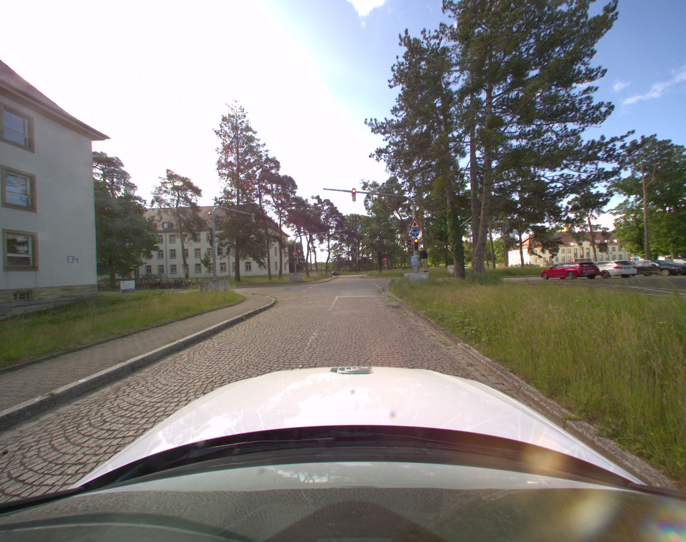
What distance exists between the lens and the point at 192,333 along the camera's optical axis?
656cm

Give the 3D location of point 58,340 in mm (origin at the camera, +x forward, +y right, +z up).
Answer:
(5311, -5982, -1448)

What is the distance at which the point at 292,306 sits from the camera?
1181 centimetres

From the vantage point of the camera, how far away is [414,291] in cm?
1294

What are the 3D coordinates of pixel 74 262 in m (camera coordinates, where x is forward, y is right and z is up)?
(17.40, -18.55, 0.49)

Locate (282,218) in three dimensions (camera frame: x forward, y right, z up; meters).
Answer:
(43.90, -11.11, 8.56)

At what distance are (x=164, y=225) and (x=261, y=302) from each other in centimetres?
6298

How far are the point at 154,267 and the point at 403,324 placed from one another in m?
69.7

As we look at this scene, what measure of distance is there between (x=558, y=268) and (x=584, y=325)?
80.7 feet

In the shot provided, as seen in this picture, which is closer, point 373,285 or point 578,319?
point 578,319

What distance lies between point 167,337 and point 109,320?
115 inches

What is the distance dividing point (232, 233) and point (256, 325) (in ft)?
84.8

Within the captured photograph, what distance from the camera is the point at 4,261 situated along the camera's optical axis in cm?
1394

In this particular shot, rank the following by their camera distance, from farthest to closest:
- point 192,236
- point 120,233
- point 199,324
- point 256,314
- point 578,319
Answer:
point 192,236
point 120,233
point 256,314
point 199,324
point 578,319

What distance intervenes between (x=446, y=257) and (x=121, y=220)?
4802 cm

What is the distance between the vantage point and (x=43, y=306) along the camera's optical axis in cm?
1561

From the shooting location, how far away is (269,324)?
7648 mm

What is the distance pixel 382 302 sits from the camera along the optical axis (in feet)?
39.7

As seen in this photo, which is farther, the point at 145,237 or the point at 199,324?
the point at 145,237

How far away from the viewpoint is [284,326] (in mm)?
7156

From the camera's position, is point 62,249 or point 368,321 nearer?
point 368,321

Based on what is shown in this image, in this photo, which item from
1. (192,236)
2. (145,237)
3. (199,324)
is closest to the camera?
(199,324)

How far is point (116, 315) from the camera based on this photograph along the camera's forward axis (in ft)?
27.3
